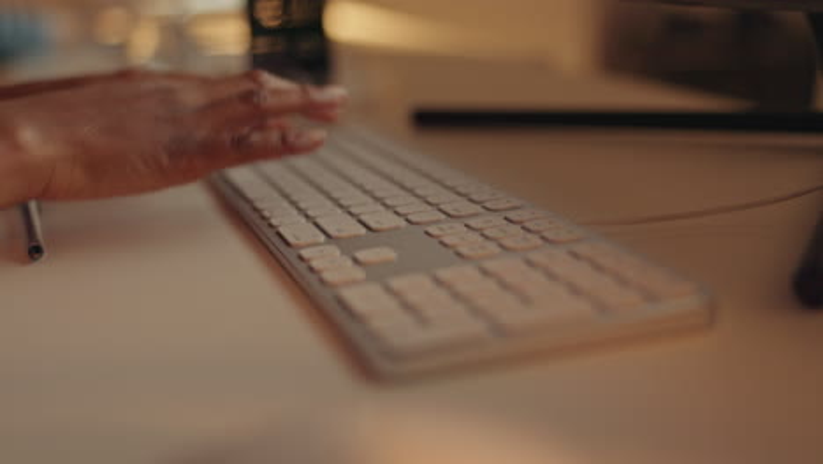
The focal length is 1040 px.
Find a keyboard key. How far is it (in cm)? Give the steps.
Position in the image: (431, 338)
Edge pixels: (384, 343), (487, 331)
Span in pixels = sqrt((487 - 384)**2 + (343 - 331)**2) = 104 px
Actual span ~ 3.7 cm
Depth = focal length * actual span / span in pixels = 1040 * 3.7 / 104 = 37.0 cm
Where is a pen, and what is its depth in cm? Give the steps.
Position in the image: (32, 229)
Edge pixels: (29, 201), (37, 259)
Span in pixels = sqrt((37 - 29)**2 + (259 - 201)**2) = 59 px
Actual span ~ 2.8 cm
Depth = focal length * actual span / span in pixels = 1040 * 2.8 / 59 = 49.4 cm
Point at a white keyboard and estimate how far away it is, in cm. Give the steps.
Position in the image: (447, 261)
Edge pixels: (218, 190), (704, 324)
Span in pixels = sqrt((704 - 218)**2 + (324 - 190)**2) = 504 px
Actual span ~ 20.2 cm
Depth = focal length * actual span / span in pixels = 1040 * 20.2 / 504 = 41.7 cm
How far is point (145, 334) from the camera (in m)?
0.403
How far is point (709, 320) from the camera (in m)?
0.388
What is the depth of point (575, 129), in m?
0.688
